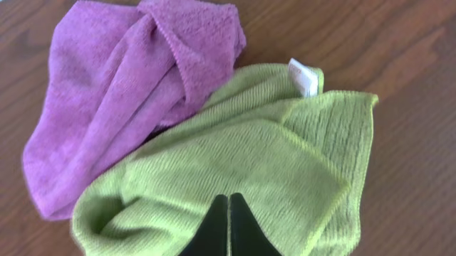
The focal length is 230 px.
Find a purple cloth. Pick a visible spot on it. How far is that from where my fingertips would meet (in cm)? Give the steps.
Where the fingertips would meet: at (225, 211), depth ≈ 9.5 cm
Purple cloth: at (143, 57), depth ≈ 15.1 cm
Ahead = object depth - fingertip depth = 15.1 - 9.5 = 5.6 cm
Right of the fingertips ≈ -5.4 cm
Down from the fingertips ≈ -8.1 cm
Distance = √(ahead² + right² + down²) = √(5.6² + (-5.4)² + (-8.1)²) = 11.2 cm
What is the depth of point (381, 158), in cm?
16.3
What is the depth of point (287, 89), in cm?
16.0
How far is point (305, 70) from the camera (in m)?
0.146
